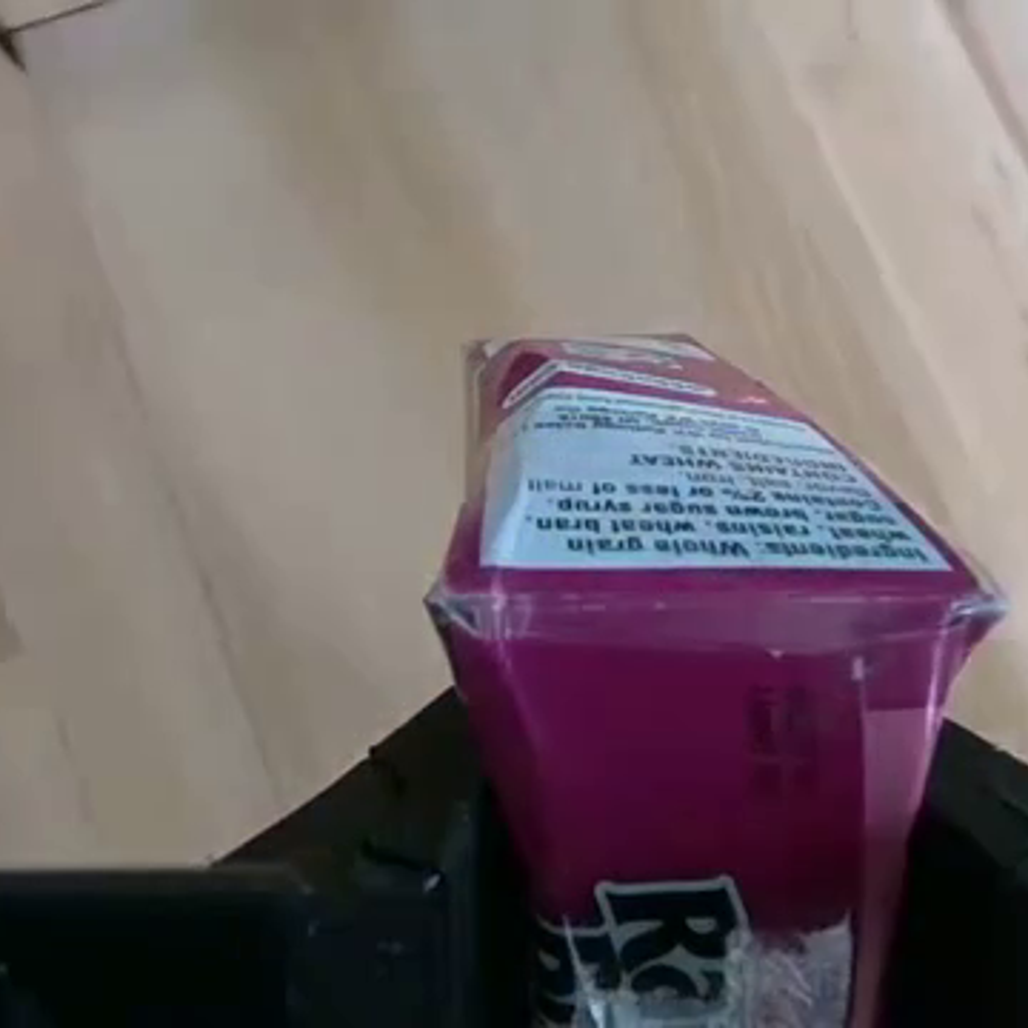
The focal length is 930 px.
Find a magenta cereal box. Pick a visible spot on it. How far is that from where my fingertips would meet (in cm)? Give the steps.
Where the fingertips would meet: pixel (666, 672), depth ≈ 10.9 cm
Magenta cereal box: pixel (703, 629), depth ≈ 6.6 cm
Ahead = object depth - fingertip depth = 6.6 - 10.9 = -4.3 cm
Right of the fingertips ≈ -0.2 cm
Down from the fingertips ≈ -1.0 cm
Total distance = sqrt(ahead^2 + right^2 + down^2) = sqrt((-4.3)^2 + (-0.2)^2 + (-1.0)^2) = 4.4 cm
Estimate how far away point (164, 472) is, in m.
0.24
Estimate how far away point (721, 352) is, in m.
0.26
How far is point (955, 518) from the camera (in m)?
0.41
